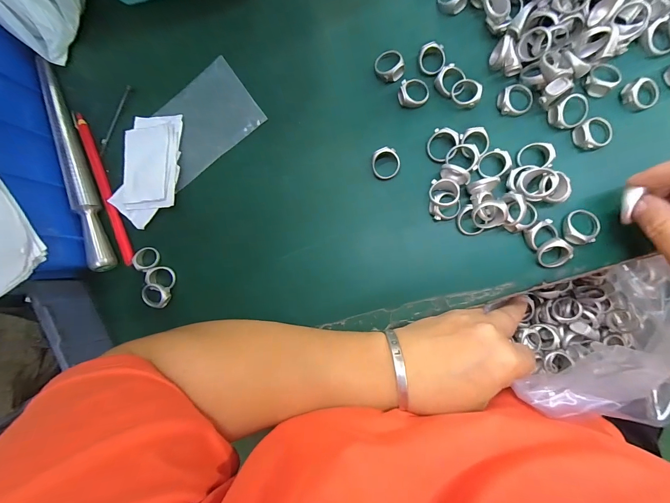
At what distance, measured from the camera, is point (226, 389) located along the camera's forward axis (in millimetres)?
204

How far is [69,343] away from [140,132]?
0.653 feet

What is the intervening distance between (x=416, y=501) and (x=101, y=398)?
168mm

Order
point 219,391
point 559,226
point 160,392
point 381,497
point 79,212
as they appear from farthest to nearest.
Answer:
point 79,212 → point 559,226 → point 219,391 → point 160,392 → point 381,497

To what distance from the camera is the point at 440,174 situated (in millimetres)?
250

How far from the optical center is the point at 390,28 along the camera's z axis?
274 mm

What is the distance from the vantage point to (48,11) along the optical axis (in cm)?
28.8

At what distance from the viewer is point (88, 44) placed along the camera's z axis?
1.046 ft

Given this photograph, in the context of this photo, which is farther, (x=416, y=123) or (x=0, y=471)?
(x=416, y=123)

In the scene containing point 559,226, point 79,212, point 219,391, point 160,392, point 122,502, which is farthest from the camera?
point 79,212

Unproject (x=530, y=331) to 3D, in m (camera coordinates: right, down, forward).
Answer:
(0.185, 0.076, 0.290)

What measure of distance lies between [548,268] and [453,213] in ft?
0.272

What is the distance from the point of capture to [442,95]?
0.853ft

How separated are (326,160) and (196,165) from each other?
0.123m

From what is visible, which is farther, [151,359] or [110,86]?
[110,86]

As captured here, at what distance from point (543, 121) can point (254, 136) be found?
246 mm

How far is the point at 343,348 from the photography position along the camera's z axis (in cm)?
21.9

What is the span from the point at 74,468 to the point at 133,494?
2.9cm

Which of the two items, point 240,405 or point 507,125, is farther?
point 507,125

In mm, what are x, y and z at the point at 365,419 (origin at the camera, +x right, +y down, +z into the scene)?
(18, 103, 189)

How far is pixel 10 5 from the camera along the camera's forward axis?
0.280m

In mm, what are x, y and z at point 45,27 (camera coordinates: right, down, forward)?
(-275, -213, 291)

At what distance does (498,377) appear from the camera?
20.2cm
